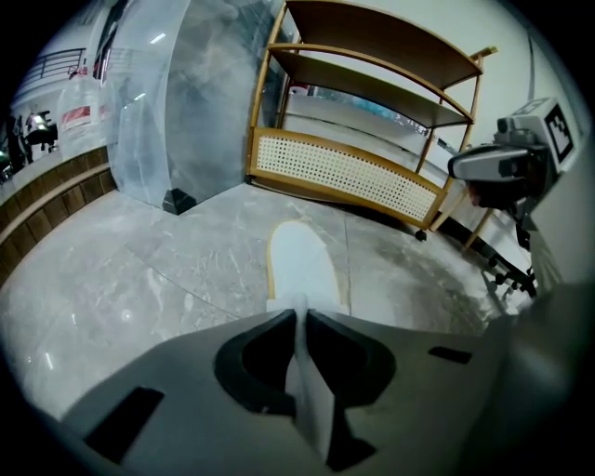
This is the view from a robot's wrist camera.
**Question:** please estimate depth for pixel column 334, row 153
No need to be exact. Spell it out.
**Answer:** fourteen inches

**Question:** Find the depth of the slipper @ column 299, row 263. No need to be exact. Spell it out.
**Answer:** six inches

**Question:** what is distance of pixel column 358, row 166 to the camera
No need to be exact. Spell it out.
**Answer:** fourteen inches

